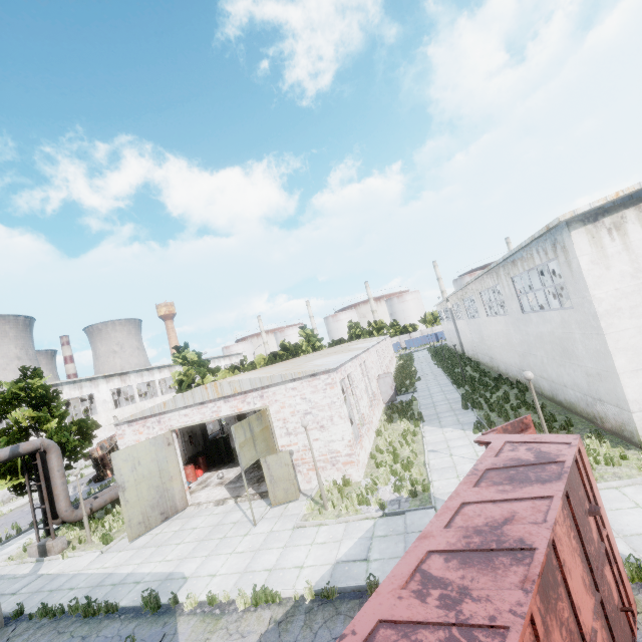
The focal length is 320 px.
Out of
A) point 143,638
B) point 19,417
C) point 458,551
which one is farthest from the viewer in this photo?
point 19,417

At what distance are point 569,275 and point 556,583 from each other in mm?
11363

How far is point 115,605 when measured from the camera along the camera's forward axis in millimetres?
9641

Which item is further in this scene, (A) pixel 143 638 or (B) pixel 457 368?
(B) pixel 457 368

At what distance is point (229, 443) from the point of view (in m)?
23.8

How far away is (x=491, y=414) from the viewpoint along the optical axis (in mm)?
17734

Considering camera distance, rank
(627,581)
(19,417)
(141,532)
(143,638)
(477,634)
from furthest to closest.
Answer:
(19,417) → (141,532) → (143,638) → (627,581) → (477,634)

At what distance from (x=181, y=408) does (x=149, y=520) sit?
16.3 feet

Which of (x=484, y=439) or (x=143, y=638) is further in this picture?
(x=143, y=638)

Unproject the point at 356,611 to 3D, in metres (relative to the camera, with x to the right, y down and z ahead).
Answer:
(0.81, 6.63, 7.33)

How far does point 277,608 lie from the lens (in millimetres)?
8055

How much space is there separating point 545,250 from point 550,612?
13.1 metres

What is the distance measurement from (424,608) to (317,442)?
37.9ft

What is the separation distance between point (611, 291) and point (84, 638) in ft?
62.3

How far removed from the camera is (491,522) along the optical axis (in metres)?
4.34

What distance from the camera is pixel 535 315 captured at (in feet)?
52.3

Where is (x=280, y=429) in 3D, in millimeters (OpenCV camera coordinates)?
(-1891, 5065, 14938)

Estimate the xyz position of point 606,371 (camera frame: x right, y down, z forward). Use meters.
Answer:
(10.00, 1.77, 11.24)

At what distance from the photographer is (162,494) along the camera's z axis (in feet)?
50.3

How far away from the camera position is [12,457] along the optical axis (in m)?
14.4

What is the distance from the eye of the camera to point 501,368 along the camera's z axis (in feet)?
84.3

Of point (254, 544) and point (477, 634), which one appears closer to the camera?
point (477, 634)

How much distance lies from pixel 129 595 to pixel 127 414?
37.7m
